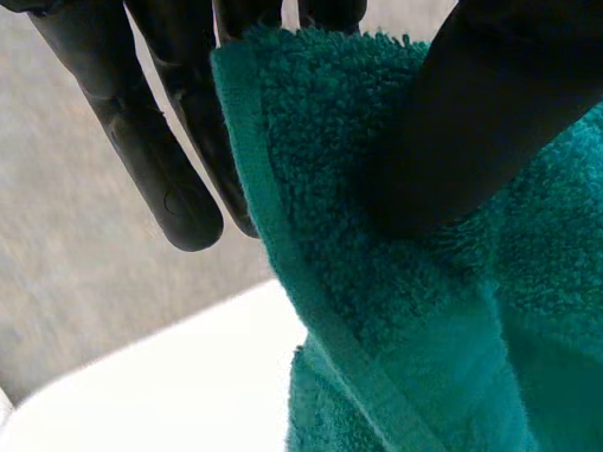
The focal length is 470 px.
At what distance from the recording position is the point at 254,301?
2.191 feet

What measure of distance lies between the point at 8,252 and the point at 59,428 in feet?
0.785

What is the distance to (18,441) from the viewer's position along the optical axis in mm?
536

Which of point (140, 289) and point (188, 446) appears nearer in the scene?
point (188, 446)

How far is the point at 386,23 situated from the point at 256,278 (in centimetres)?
43.0

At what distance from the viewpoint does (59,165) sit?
610 mm

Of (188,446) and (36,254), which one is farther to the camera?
(36,254)

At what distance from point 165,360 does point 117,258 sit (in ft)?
0.528

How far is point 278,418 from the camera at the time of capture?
42.6cm

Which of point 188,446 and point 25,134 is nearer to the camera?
point 188,446

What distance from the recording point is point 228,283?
27.62 inches

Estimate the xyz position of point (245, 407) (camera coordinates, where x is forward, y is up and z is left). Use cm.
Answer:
(45.5, -18.0, 5.5)

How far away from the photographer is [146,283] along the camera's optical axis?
0.669 metres

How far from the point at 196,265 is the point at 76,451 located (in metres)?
0.282

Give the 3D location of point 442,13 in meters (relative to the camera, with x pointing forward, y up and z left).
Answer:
(0.715, 0.327, -0.217)

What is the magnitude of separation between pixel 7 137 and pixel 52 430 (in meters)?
0.359

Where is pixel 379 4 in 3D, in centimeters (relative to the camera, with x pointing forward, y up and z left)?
(68.6, 32.5, -11.5)

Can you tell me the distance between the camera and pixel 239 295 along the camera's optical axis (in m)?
0.703

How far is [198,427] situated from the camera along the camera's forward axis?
0.449 meters

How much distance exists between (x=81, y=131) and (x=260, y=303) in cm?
32.6

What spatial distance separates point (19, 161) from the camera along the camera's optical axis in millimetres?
597
